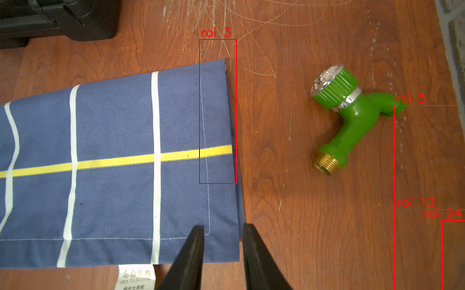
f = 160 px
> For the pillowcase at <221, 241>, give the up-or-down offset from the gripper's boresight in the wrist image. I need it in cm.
Down 7.9 cm
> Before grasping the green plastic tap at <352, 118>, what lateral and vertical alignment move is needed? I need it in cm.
Right 12.5 cm, then up 3.6 cm
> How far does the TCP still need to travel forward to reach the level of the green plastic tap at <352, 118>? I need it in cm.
Approx. 9.4 cm
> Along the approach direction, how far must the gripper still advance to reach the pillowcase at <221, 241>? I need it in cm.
Approx. 5.0 cm
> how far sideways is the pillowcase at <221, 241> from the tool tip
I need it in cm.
Left 0.6 cm
